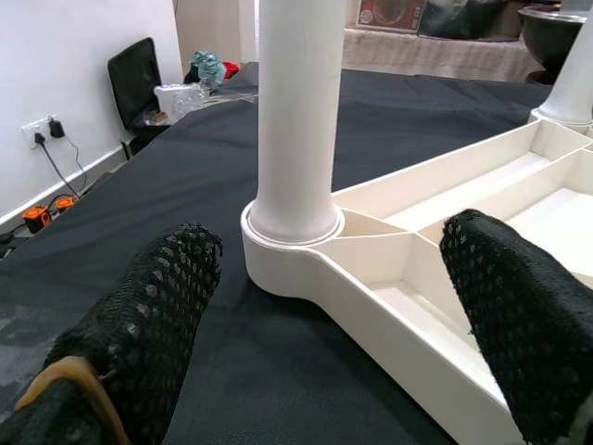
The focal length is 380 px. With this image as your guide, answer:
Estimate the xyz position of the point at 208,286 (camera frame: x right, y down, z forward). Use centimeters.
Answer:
(-2.2, 1.8, 9.7)

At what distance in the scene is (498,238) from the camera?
7.9cm

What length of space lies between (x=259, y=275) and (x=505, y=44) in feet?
3.36

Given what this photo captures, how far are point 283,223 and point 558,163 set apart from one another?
9.90 inches

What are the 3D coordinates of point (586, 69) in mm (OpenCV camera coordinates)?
(304, -152, 389)

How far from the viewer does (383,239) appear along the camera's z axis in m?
0.20

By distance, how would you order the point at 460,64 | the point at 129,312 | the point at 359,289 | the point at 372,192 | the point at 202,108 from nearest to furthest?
the point at 129,312
the point at 359,289
the point at 372,192
the point at 202,108
the point at 460,64

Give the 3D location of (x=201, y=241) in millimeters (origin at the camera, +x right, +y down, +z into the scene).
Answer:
(-23, 6, 92)

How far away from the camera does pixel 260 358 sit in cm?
17.8

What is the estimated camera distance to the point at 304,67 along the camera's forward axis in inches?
6.34

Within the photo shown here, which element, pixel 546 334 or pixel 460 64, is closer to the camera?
pixel 546 334

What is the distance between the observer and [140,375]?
6.1cm

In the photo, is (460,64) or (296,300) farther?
(460,64)

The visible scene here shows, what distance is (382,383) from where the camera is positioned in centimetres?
16.9

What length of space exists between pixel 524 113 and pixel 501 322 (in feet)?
1.63

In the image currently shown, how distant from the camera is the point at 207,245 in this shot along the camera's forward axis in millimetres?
95

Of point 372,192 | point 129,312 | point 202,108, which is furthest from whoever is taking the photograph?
point 202,108

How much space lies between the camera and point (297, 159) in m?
0.18

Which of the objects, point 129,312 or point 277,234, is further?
point 277,234

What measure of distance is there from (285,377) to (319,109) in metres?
0.12

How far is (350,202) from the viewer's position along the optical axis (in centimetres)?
25.0
